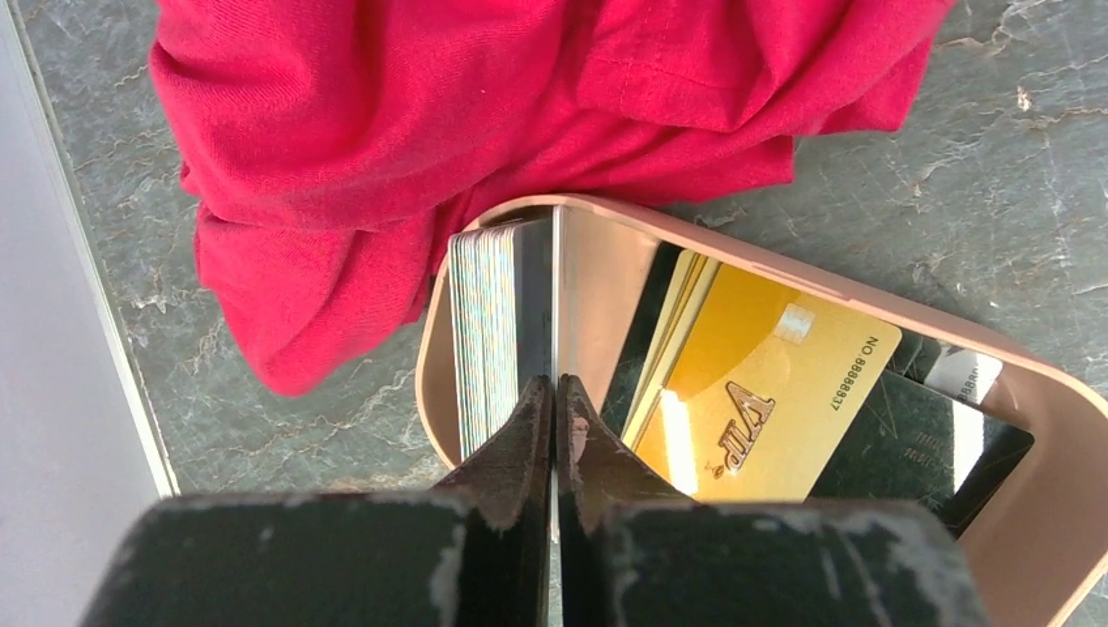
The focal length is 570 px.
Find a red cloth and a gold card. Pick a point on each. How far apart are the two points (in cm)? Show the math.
Red cloth: pixel (371, 116), depth ≈ 11.4 cm
Gold card: pixel (775, 355), depth ≈ 16.9 cm
Offset across the image ≈ 11.5 cm
Depth offset = 16.9 - 11.4 = 5.5 cm
Distance = √(offset across the image² + depth offset²) = √(11.5² + 5.5²) = 12.7 cm
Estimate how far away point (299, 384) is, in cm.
20.8
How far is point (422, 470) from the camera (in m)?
0.24
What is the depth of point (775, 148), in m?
0.16
